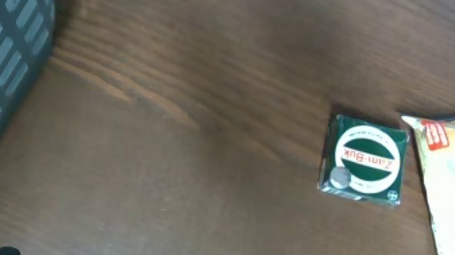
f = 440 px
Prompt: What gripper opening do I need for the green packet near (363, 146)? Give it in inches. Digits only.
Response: 2.5

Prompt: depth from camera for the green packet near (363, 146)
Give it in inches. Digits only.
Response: 14.1

